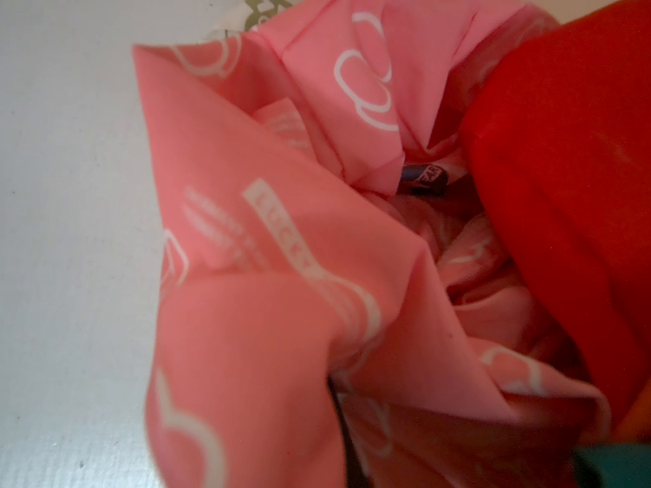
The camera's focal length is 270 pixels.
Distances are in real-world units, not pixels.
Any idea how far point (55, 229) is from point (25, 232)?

Roughly 1.3 cm in a straight line.

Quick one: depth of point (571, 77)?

Close to 9.6 cm.

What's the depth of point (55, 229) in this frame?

The camera is 13.7 cm from point (55, 229).

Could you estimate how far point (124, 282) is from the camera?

Point (124, 282) sits about 14.6 cm away.

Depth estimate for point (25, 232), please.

Depth: 13.2 cm.

